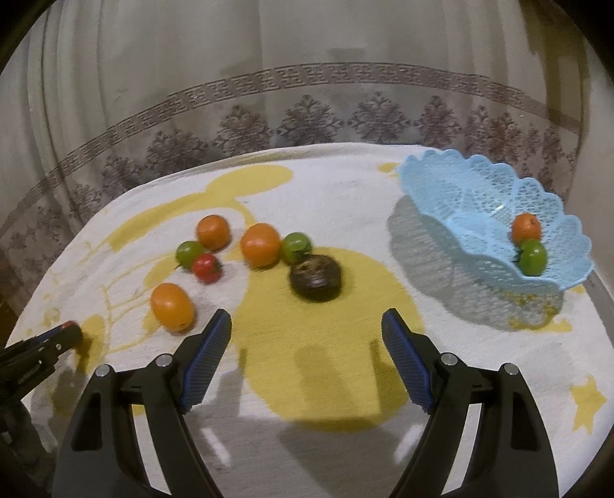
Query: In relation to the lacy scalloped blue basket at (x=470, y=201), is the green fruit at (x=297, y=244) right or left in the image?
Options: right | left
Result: left
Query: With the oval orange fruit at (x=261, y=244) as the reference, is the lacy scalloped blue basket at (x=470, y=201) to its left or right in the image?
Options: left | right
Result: right
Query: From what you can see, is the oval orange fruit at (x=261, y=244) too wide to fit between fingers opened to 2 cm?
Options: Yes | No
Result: Yes
